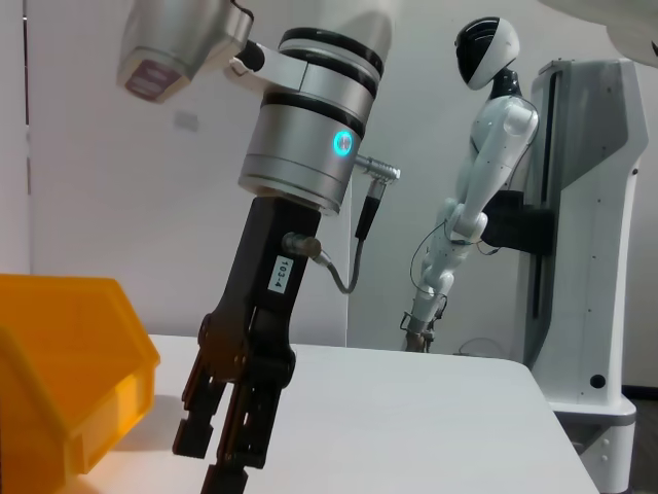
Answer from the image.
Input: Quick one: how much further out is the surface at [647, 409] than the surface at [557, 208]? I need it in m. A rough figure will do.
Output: approximately 0.9 meters
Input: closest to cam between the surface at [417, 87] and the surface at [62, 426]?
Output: the surface at [62, 426]
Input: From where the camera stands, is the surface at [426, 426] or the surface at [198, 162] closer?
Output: the surface at [426, 426]
